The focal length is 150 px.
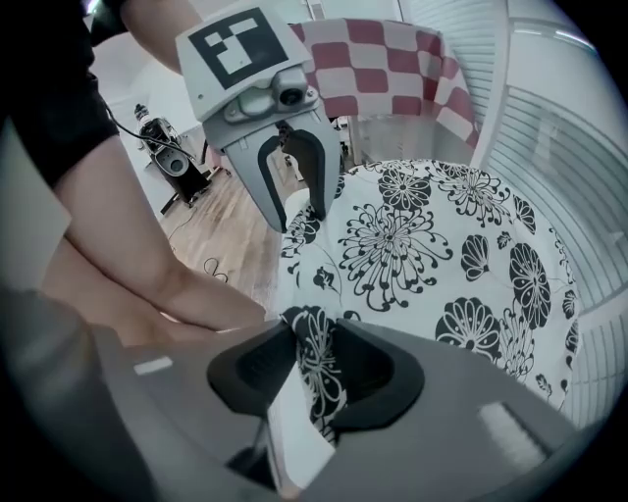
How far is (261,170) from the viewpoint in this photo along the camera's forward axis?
12.1 cm

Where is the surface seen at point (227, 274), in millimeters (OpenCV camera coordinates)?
(-520, 142, 783)

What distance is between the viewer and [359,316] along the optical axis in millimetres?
103

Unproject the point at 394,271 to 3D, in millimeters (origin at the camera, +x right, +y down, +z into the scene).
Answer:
(71, 19, 124)

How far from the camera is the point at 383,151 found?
899 millimetres

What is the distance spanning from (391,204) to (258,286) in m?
0.69

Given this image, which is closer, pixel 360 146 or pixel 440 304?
pixel 440 304

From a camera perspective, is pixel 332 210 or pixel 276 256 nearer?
pixel 332 210

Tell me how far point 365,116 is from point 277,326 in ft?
4.65

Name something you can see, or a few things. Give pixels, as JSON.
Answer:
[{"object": "cushion", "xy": [319, 369]}]

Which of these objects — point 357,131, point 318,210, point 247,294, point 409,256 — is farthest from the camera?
point 357,131

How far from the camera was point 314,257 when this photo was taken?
130 millimetres

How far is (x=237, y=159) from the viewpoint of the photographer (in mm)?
106

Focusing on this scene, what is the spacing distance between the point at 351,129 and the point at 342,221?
4.619 ft

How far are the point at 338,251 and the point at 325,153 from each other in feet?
0.33

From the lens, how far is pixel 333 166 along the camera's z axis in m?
0.14

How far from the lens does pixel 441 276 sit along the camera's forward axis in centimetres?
11.1

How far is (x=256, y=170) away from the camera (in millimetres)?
117
